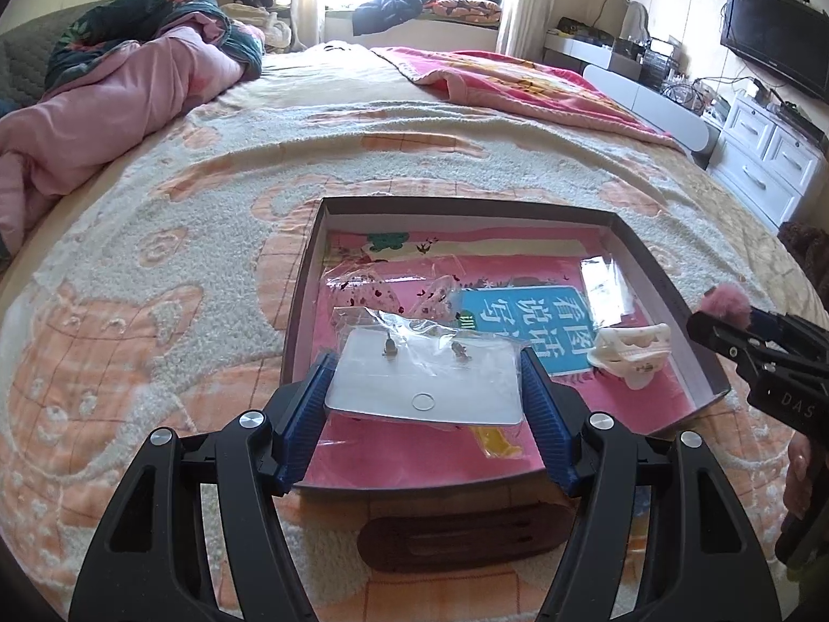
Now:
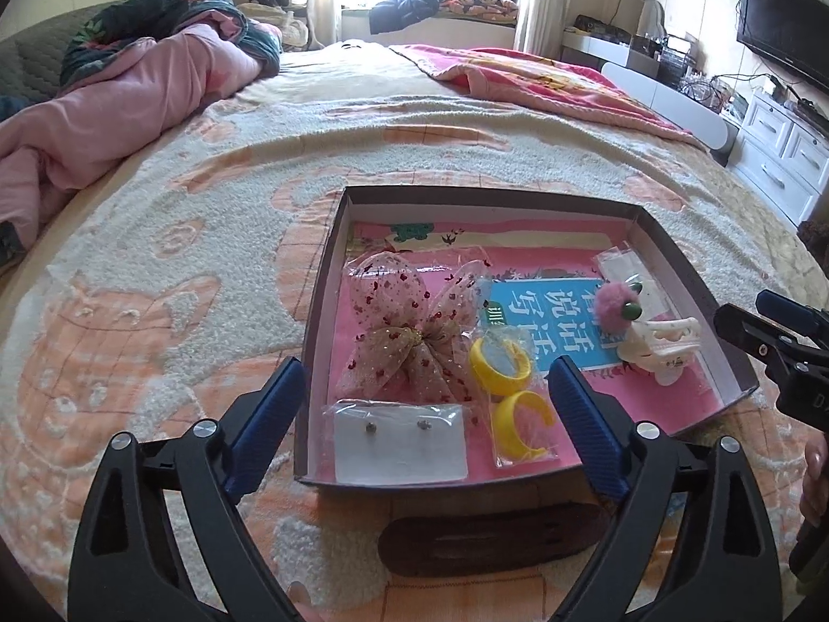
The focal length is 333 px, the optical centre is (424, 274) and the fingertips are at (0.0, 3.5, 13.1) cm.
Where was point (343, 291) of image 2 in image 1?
[321, 300]
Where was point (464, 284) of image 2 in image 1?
[436, 298]
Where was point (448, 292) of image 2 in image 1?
[421, 307]
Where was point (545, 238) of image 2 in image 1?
[519, 247]
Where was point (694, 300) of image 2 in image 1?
[666, 305]
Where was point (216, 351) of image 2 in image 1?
[201, 360]
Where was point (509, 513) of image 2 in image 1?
[482, 513]
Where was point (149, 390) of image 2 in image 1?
[138, 398]
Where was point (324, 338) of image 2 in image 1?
[302, 347]
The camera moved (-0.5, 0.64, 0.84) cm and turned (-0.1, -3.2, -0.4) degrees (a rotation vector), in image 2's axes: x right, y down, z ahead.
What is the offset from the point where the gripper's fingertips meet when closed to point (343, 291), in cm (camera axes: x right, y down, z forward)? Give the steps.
Same point in image 1: (321, 300)
Lens distortion: small
Without the rotation = (321, 300) rotated by (0.1, 3.2, 0.4) degrees = (341, 298)
Parallax in y = 298 - 291 = 7 px, too small to triangulate
Depth ≈ 22.8 cm
Right of the camera = (x - centre x) * depth / focal length = (343 - 424) * 22.8 / 333 = -5.5 cm
Down from the camera = (y - centre y) * depth / focal length = (291 - 274) * 22.8 / 333 = 1.2 cm
From the fingertips = (right, down, depth) - fingertips = (-5.5, 1.2, 22.8) - (0.0, 3.5, 13.1) = (-5.5, -2.3, 9.7) cm
Between the fingers? no
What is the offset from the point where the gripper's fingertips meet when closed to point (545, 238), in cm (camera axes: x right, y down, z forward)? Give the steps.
Same point in image 1: (519, 247)
Lens distortion: small
Without the rotation = (519, 247) rotated by (0.1, 3.2, 0.4) degrees = (540, 247)
Parallax in y = 247 - 238 = 9 px, too small to triangulate
Depth ≈ 29.0 cm
Right of the camera ≈ 11.1 cm
Down from the camera ≈ -3.3 cm
From the fingertips = (right, down, depth) - fingertips = (11.1, -3.3, 29.0) - (0.0, 3.5, 13.1) = (11.1, -6.8, 15.9) cm
Between the fingers? no
